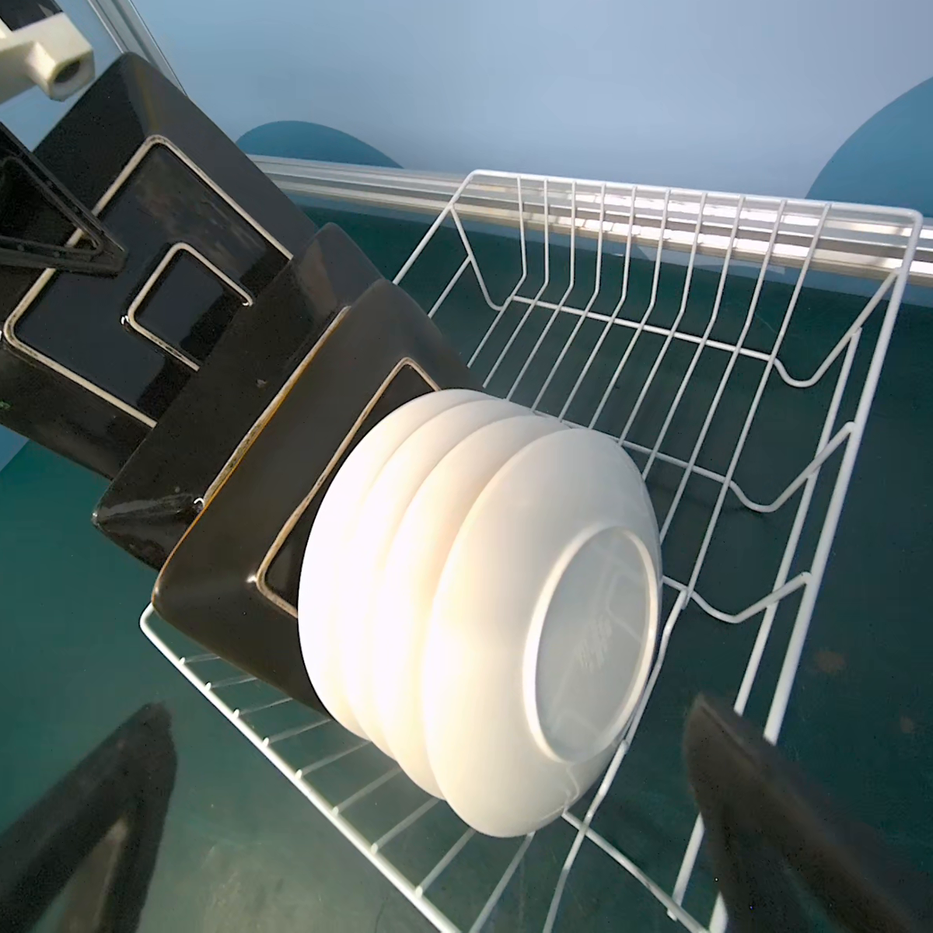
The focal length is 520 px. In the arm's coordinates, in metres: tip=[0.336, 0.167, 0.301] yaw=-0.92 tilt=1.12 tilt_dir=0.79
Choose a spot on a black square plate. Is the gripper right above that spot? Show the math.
Black square plate: at (162, 200)
Going straight down, the gripper lands at: (537, 808)
Offset right in the image ≈ -0.153 m
Offset up in the image ≈ 0.253 m
Image right, in the arm's axes = (cos(yaw), sin(yaw)) = (cos(-0.92), sin(-0.92)) = (0.606, -0.796)
Image up, in the arm's axes = (-sin(yaw), cos(yaw)) = (0.796, 0.606)
Move = offset right · image right + offset up · image up = -0.153 · (0.606, -0.796) + 0.253 · (0.796, 0.606) = (0.109, 0.275) m
New position = tip + move = (0.336, 0.167) + (0.109, 0.275) = (0.445, 0.442) m
Length of the move = √(0.109² + 0.275²) = 0.296 m
Lined up (within 0.02 m)? 0.296 ≥ 0.02, so no
